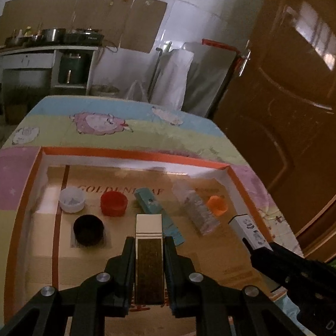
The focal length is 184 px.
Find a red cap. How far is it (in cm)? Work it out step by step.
Location: (114, 203)
Edge pixels: (100, 203), (128, 203)
Apparent size = 128 - 100 = 28 px
Actual size ≈ 3.0 cm
Depth = focal length · actual size / apparent size = 184 · 3.0 / 28 = 19.7 cm
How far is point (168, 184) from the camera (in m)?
0.264
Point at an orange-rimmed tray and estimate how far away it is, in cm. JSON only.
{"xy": [123, 153], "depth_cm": 24.4}
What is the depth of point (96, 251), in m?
0.167
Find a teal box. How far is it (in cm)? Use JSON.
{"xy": [152, 204], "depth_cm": 20.9}
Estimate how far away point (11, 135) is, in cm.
25.3
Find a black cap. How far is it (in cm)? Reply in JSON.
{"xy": [88, 229], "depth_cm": 16.8}
